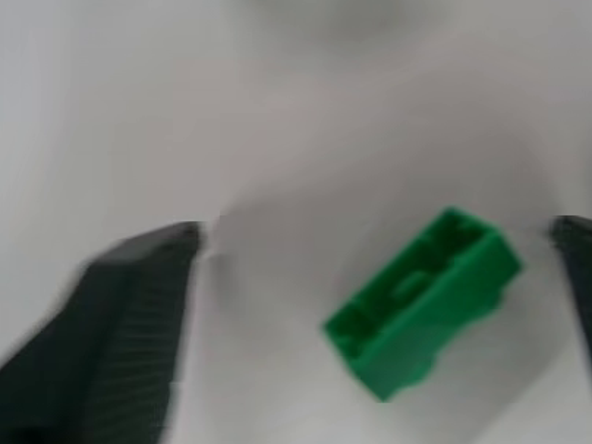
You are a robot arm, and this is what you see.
How wide is the slimmer green block at (446, 280), so I know how far to open the claw? (Unit: mm)
15 millimeters
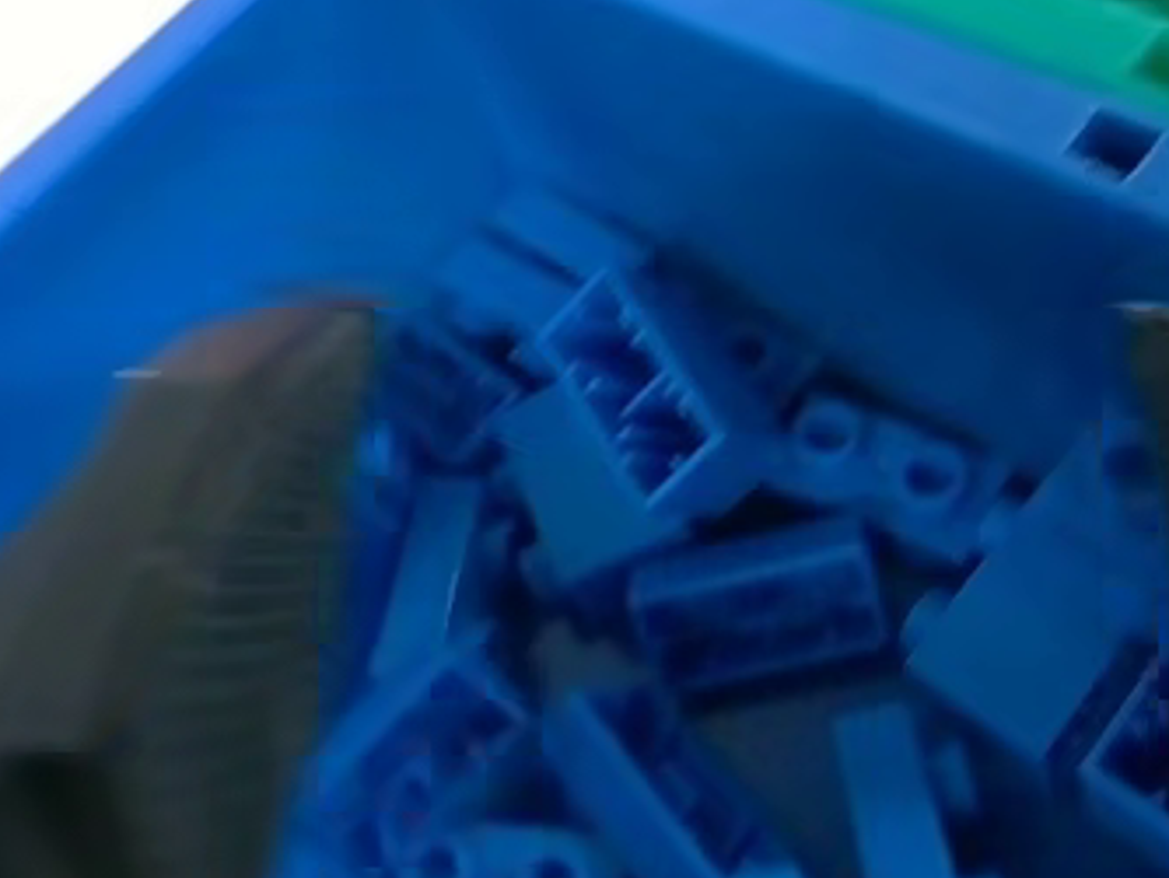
How wide is the blue block at (768, 603), so I know how far to open the claw? (Unit: mm)
19 millimeters
